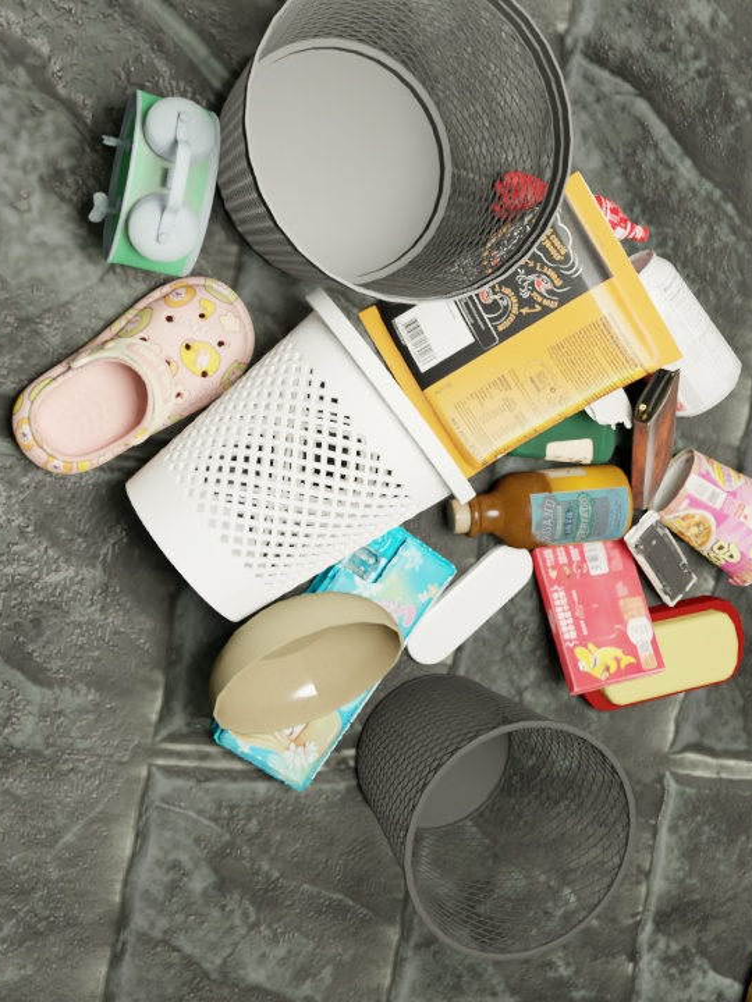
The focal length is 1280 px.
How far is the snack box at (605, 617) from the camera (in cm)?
113.0
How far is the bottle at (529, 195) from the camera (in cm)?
108.6
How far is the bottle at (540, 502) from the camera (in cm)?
109.9
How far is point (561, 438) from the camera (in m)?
1.07
